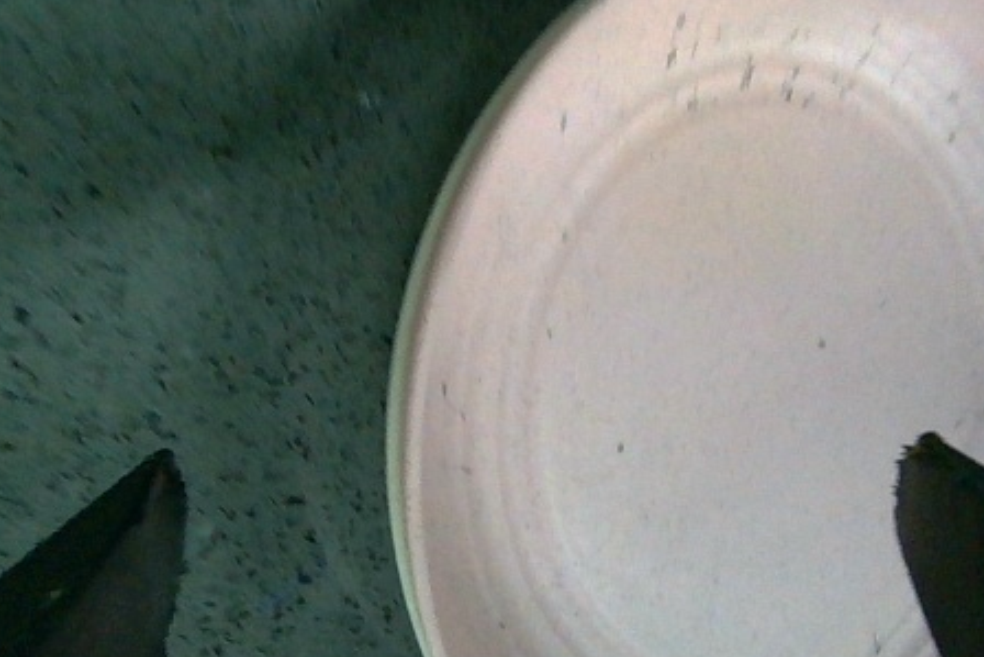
* **the cream-white round plate located at column 407, row 409 ahead of fingertips along the gripper's pointing direction (metres):** 0.046
* **left or right from the jaws to the cream-white round plate located at column 407, row 409:** left
